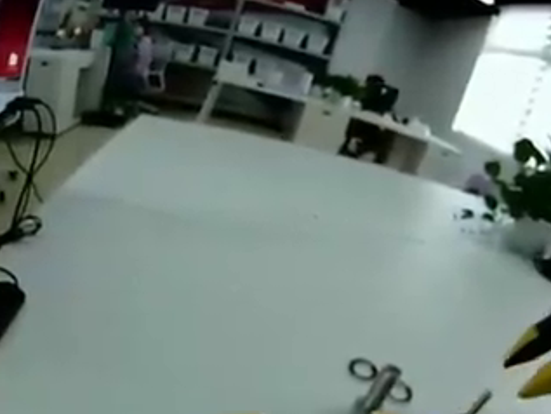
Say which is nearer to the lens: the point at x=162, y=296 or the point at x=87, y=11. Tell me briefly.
the point at x=162, y=296
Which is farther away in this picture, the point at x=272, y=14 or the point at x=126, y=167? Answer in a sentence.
The point at x=272, y=14 is the more distant one.
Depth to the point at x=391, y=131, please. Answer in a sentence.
The camera is 12.5 ft from the point at x=391, y=131.
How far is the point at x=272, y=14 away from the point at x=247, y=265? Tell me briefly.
18.4 ft or so.
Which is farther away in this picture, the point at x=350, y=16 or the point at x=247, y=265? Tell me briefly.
Farther: the point at x=350, y=16
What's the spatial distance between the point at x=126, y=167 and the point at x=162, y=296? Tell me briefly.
roughly 1.4 ft
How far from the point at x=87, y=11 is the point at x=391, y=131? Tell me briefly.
Best guess: 13.4 ft.
